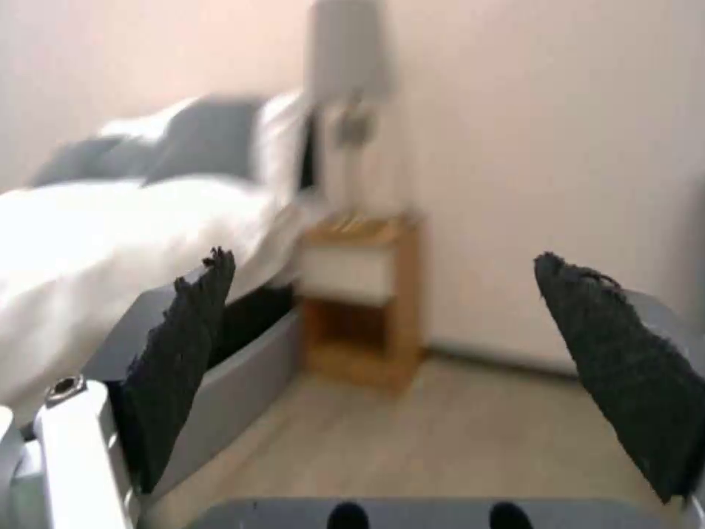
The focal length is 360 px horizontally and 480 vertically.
### Estimate, in the real 3D scene, the distance from point <301, 174> to point <381, 385>.
0.75 meters

### I need to know which of point <69, 78> and point <230, 31> is farther from the camera.
point <69, 78>

### Can you tell how far point <546, 152> is from the camera?
1.20 meters

### From where this photo was taken, how far away is point <287, 229>?
1.39 meters

### From where this photo was taken, how far away is point <301, 174>?
1.57 meters

### please estimate depth for point <381, 385>
1.29 meters

